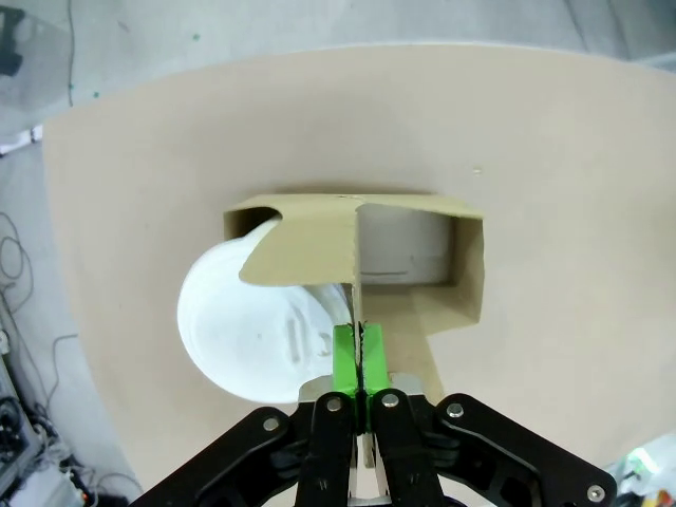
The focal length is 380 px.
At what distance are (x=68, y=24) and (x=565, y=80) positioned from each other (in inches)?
66.83

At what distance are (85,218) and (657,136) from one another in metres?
0.700

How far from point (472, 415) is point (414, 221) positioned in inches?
11.13

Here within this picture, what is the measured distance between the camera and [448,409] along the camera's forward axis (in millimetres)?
100

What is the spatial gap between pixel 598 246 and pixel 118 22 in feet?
5.207

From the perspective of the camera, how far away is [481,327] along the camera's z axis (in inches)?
15.49

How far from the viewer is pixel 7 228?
1198 millimetres

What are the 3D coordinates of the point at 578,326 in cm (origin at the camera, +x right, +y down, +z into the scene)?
(29.3, 8.3, 39.9)

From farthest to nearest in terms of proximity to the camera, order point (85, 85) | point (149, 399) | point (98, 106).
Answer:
point (85, 85), point (149, 399), point (98, 106)

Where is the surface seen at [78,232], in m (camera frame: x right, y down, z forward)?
(-0.289, -0.029, 0.359)

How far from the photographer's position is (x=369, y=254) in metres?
0.370

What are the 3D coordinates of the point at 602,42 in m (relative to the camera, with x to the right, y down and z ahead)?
(1.074, -0.878, 1.102)

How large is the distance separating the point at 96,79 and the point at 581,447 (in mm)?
1718

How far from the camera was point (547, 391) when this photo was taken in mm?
416

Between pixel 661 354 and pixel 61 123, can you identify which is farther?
pixel 661 354

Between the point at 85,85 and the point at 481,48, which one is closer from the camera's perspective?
the point at 481,48

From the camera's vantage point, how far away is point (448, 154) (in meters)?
0.355

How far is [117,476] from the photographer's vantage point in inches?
57.32

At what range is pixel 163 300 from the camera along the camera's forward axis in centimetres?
37.8

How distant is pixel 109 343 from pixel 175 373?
0.090 metres

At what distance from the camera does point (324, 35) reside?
3.667 ft

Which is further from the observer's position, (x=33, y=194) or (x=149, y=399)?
(x=33, y=194)

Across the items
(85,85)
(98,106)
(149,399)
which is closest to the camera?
(98,106)
